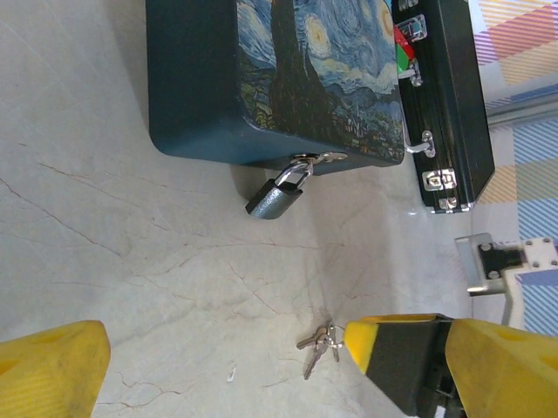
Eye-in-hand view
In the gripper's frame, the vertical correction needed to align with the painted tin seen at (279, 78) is 5.8 centimetres up.
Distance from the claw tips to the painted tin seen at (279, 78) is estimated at 11.5 centimetres.
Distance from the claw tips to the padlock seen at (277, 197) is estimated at 13.9 centimetres.
